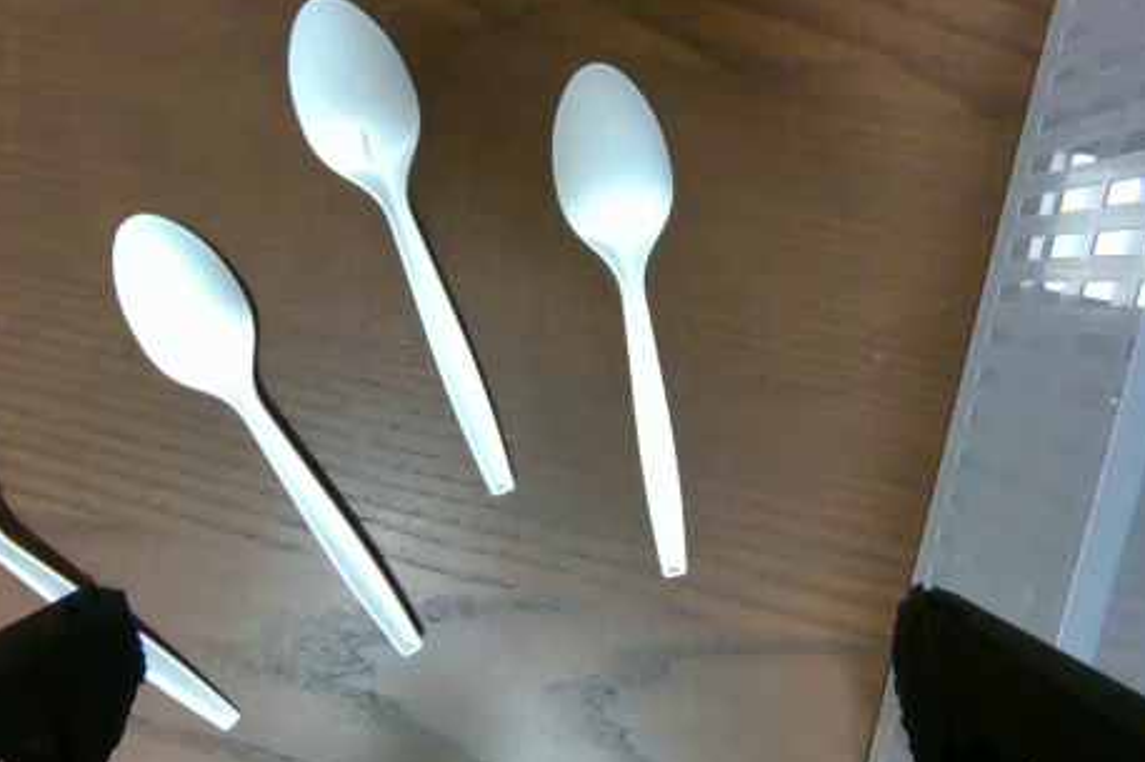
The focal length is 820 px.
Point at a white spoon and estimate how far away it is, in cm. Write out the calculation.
Location: (186, 306)
Opposite edges: (126, 219), (413, 650)
Span in pixels = √((413 - 126)² + (650 - 219)²) = 518 px
Real span ≈ 17.0 cm
Depth = focal length · real span / span in pixels = 820 · 17.0 / 518 = 26.9 cm
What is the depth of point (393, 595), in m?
0.273
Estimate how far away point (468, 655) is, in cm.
27.6
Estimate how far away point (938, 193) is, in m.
0.266
